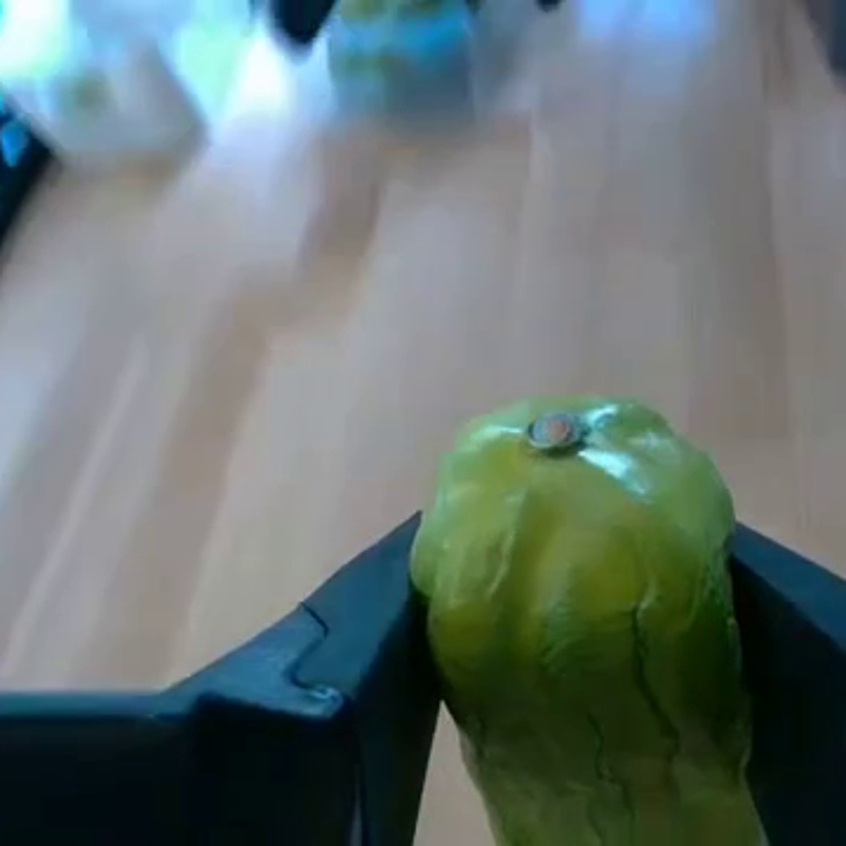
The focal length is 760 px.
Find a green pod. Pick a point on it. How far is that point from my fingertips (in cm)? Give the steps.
Where the fingertips would meet: pixel (568, 564), depth: about 11.0 cm
Green pod: pixel (572, 583), depth: about 7.9 cm
Forward = object depth - fingertip depth = 7.9 - 11.0 = -3.1 cm
Right of the fingertips: about -0.2 cm
Down from the fingertips: about -0.3 cm
Straight-line distance = sqrt(forward^2 + right^2 + down^2) = sqrt((-3.1)^2 + (-0.2)^2 + (-0.3)^2) = 3.1 cm
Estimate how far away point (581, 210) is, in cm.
43.9
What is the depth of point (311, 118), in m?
0.533
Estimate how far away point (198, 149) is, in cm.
54.4
